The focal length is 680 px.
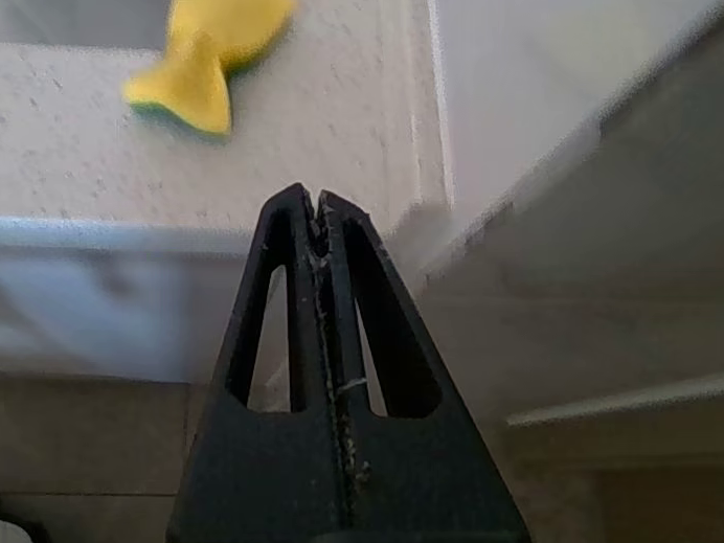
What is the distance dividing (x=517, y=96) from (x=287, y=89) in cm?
12.6

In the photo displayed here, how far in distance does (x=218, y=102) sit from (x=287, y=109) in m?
0.044

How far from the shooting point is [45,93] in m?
0.324

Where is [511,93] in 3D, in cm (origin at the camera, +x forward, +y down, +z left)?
(29.0, -7.5, -6.1)

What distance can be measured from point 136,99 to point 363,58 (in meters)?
0.130

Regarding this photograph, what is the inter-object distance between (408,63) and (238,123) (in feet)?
0.324

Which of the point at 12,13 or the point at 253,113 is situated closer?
the point at 253,113

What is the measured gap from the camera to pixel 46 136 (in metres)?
0.316

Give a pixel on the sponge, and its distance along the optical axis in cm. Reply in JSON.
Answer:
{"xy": [208, 47], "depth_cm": 32.6}

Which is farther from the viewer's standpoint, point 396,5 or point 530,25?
point 396,5

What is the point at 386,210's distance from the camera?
0.340 metres

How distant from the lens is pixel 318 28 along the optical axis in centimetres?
37.1

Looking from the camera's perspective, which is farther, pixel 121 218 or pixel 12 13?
pixel 12 13

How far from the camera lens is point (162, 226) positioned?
1.031ft

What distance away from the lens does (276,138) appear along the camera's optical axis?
343 millimetres

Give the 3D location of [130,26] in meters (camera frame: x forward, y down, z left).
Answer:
(0.600, -0.233, 0.219)

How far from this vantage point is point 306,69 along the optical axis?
36.1 centimetres

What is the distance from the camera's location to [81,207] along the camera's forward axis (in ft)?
1.007
